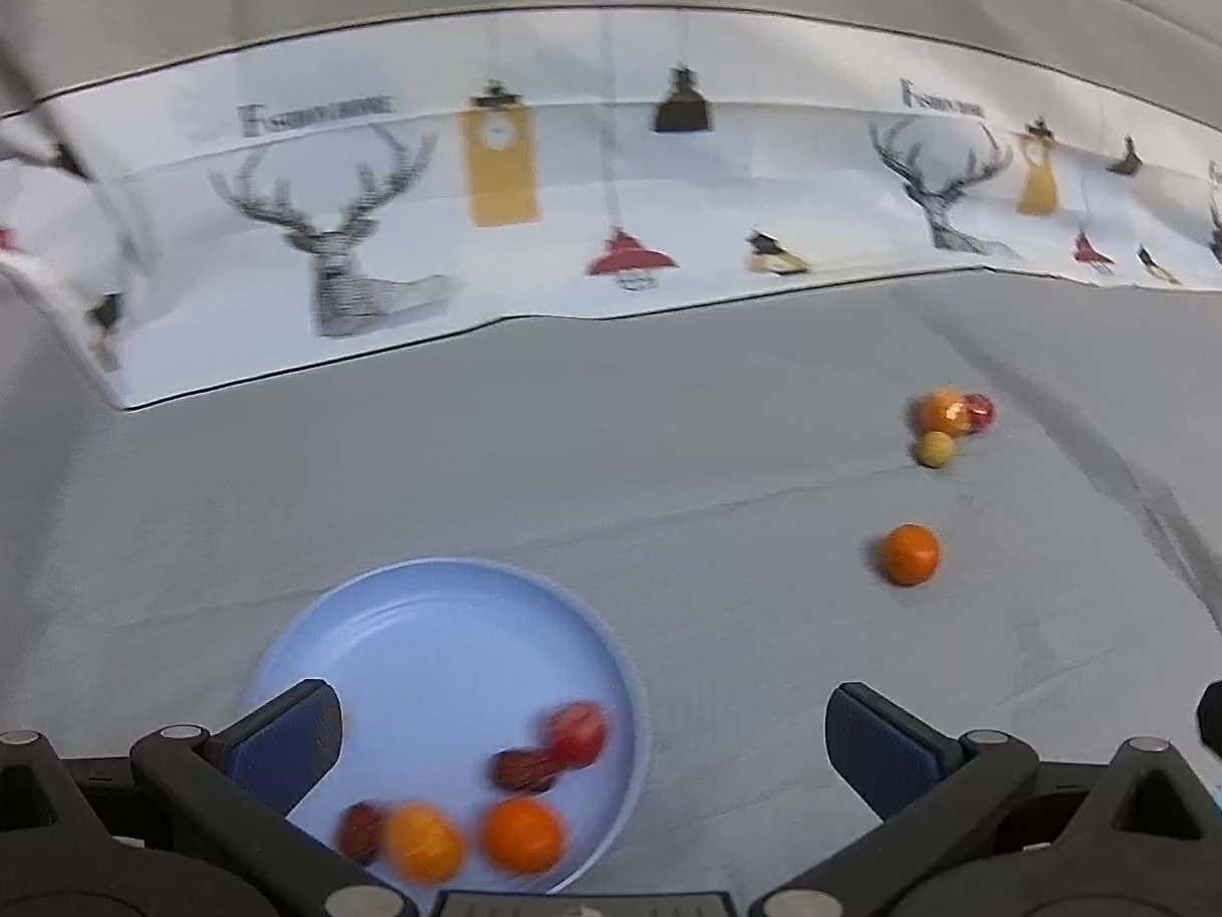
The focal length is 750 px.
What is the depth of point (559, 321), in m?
0.58
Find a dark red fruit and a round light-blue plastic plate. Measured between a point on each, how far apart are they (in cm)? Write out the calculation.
Dark red fruit: at (518, 768), depth ≈ 33.5 cm
Round light-blue plastic plate: at (446, 660), depth ≈ 38.3 cm
Gap across the image ≈ 6.0 cm
Depth gap = 38.3 - 33.5 = 4.8 cm
Distance = sqrt(gap across the image^2 + depth gap^2) = sqrt(6.0^2 + 4.8^2) = 7.7 cm
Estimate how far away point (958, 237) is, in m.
0.70
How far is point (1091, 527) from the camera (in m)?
0.47
